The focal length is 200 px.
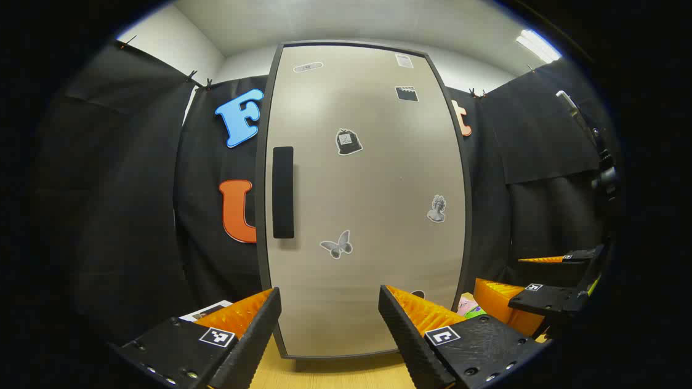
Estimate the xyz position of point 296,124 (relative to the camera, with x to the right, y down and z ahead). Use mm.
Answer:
(-81, -135, 304)

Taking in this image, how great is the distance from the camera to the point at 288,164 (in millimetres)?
266

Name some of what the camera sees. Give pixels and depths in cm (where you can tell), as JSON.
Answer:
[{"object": "worktop", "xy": [335, 386]}, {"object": "shut cabinet door", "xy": [366, 201], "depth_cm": 30.4}]

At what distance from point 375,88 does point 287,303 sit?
47.1 centimetres

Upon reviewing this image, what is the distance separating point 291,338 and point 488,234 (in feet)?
3.197

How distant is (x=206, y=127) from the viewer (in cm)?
75.2

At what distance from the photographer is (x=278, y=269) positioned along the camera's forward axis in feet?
0.908

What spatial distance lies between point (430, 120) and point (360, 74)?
174 mm

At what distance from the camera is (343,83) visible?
324mm

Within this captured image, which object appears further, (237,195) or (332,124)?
(237,195)

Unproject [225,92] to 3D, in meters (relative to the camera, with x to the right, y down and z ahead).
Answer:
(-0.660, -0.666, 0.813)

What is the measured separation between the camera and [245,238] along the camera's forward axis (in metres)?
0.689

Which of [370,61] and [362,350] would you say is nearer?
[362,350]

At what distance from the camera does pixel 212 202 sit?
2.274 ft

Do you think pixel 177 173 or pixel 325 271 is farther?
pixel 177 173

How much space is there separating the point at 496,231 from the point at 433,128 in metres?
0.842

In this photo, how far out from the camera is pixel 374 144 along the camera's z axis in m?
0.315

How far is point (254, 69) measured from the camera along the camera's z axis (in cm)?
88.9
